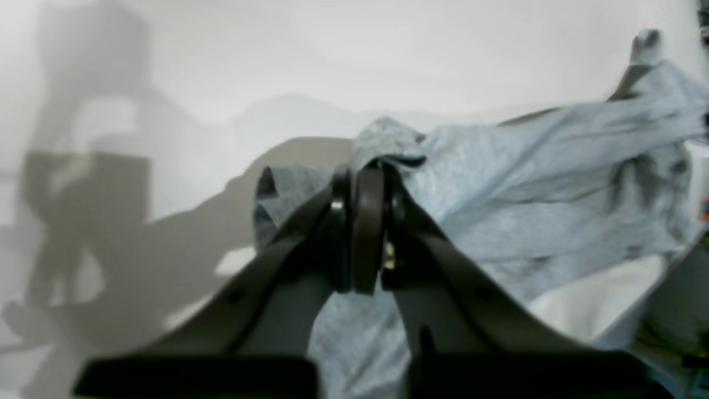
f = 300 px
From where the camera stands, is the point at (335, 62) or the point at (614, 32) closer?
the point at (335, 62)

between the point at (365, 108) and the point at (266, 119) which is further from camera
the point at (365, 108)

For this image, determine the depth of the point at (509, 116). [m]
about 0.265 m

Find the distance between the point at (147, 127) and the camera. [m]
about 0.143 m

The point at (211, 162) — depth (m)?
about 0.158 m

